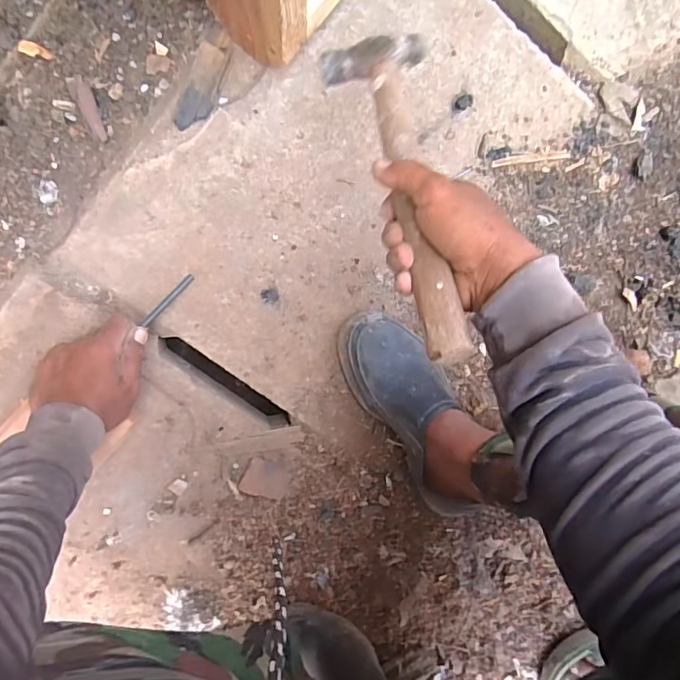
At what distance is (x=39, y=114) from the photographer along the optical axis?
572 mm

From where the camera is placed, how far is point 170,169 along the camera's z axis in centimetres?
58.7

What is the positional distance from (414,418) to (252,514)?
0.250 m

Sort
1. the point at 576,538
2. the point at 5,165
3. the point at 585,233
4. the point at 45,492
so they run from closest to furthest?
the point at 576,538 < the point at 45,492 < the point at 5,165 < the point at 585,233

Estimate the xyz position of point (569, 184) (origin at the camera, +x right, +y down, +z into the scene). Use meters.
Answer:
(0.310, -0.210, 0.680)

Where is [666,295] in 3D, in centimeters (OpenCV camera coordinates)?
(44.4, -6.1, 68.6)

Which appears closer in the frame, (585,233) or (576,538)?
(576,538)

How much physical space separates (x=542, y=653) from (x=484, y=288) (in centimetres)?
58.9

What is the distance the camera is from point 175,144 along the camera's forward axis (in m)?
0.584

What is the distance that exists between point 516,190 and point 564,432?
445 millimetres

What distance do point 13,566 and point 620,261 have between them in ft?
2.447

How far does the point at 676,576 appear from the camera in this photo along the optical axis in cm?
27.0

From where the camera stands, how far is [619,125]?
68.1cm

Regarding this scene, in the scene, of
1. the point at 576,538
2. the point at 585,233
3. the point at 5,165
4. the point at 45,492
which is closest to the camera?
the point at 576,538

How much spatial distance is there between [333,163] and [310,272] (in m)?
0.136

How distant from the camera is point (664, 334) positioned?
0.686 meters

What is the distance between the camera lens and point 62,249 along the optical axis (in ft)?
1.897

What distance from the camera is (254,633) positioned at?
58.3cm

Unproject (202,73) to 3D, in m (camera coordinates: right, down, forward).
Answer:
(-0.155, -0.301, 0.570)

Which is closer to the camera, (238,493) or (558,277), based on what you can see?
(558,277)

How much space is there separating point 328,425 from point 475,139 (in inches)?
16.39

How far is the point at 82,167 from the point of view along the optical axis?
59.4cm
